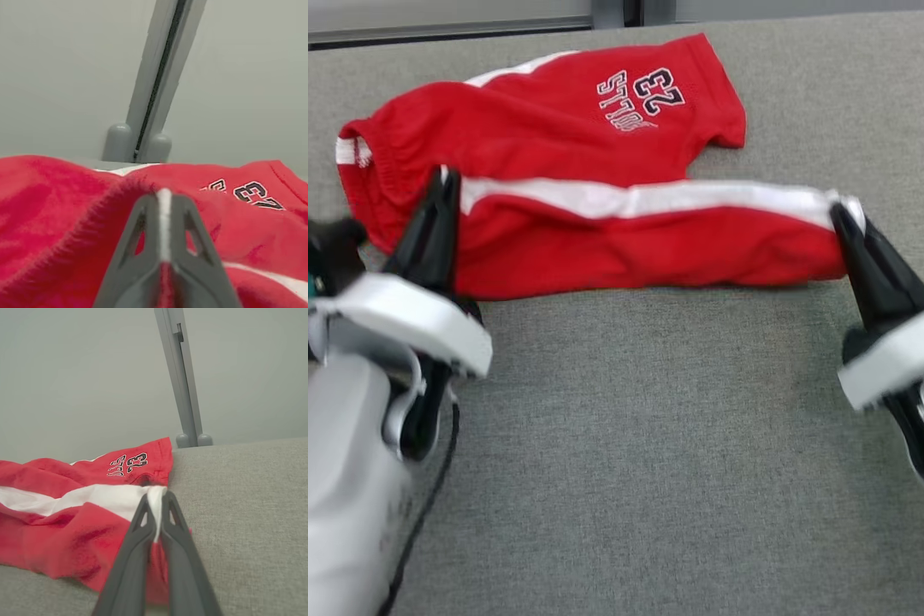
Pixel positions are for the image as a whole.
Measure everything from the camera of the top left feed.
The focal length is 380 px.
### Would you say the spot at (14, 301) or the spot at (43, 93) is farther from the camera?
the spot at (43, 93)

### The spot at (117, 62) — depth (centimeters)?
roughly 55.7 centimetres

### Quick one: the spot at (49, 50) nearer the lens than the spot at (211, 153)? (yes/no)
yes

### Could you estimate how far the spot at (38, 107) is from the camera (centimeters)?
roughly 56.9 centimetres

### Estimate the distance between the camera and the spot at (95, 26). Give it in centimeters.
roughly 52.1 centimetres

